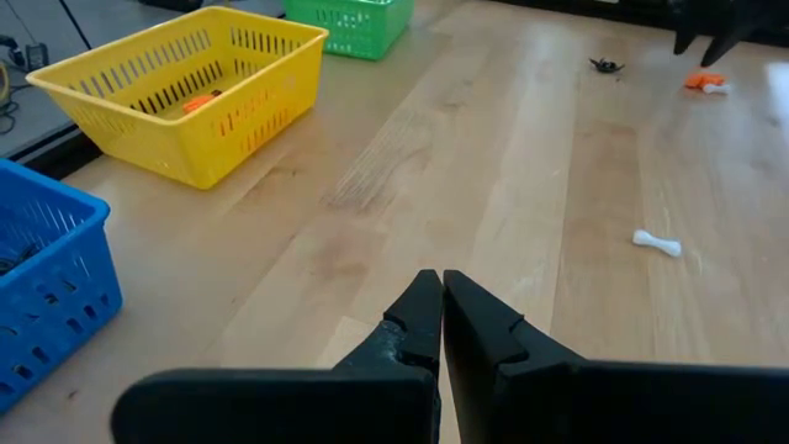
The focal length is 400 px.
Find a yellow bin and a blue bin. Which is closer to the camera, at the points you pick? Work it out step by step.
Yellow bin: at (242, 54), depth ≈ 32.3 cm
Blue bin: at (62, 301), depth ≈ 15.1 cm
Depths: 15.1 < 32.3
Answer: blue bin
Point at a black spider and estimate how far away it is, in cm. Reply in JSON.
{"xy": [607, 67], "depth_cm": 39.9}
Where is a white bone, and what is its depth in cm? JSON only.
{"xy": [645, 239], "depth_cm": 22.8}
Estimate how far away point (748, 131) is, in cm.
32.5
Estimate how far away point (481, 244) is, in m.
0.22
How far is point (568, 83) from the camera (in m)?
0.38
